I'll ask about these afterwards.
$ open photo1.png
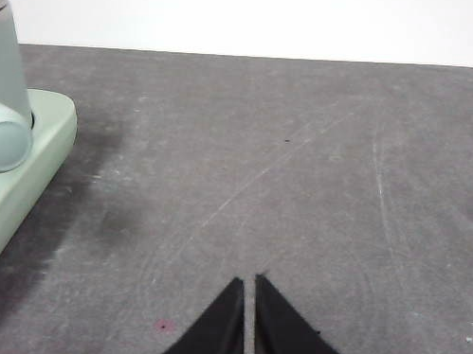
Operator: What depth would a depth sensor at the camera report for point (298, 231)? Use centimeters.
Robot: 32.4 centimetres
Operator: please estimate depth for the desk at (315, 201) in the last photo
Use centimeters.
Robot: 35.8 centimetres
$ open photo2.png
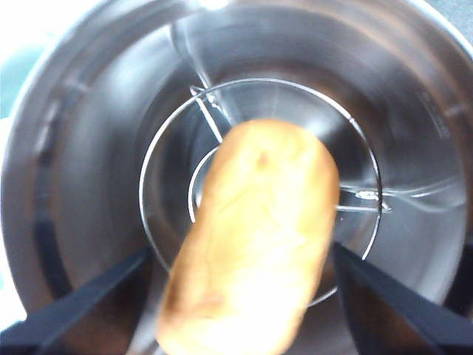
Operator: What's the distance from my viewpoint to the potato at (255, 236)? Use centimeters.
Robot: 10.3 centimetres
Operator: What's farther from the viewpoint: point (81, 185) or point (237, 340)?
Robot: Point (81, 185)
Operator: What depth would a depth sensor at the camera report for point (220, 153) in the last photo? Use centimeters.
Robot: 11.0 centimetres
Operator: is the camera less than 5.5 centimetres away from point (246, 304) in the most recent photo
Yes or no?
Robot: No
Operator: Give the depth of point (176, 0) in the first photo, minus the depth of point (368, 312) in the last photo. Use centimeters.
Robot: 54.5 centimetres
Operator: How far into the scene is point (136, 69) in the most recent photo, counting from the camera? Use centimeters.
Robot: 12.5 centimetres
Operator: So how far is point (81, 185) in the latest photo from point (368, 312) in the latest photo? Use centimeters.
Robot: 11.1 centimetres
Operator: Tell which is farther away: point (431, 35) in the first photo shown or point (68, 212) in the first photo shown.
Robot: Point (431, 35) in the first photo shown
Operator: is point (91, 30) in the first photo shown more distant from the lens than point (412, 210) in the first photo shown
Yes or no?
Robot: Yes
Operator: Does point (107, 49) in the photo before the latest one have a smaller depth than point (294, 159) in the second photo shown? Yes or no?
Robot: No
